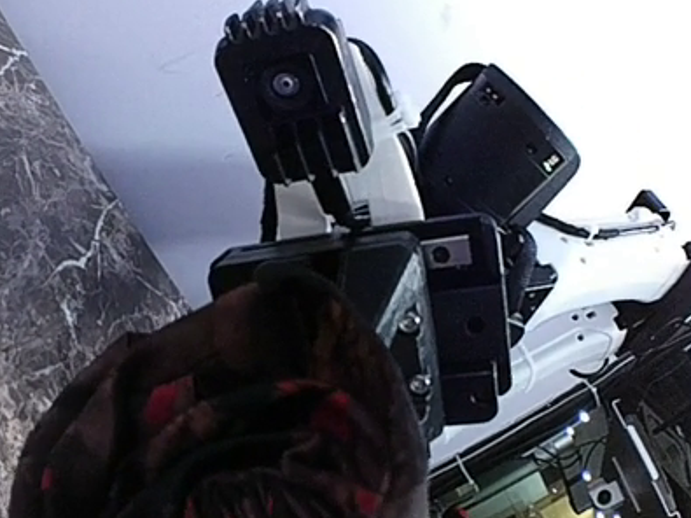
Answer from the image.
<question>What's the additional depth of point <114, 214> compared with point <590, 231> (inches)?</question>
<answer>Close to 5.1 inches.</answer>
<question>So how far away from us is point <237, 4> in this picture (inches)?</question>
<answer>That's 23.1 inches.</answer>
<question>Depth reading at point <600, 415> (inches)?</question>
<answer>I'd estimate 31.9 inches.</answer>
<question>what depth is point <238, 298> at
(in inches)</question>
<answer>4.7 inches.</answer>
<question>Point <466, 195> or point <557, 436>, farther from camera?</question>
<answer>I think point <557, 436>.</answer>
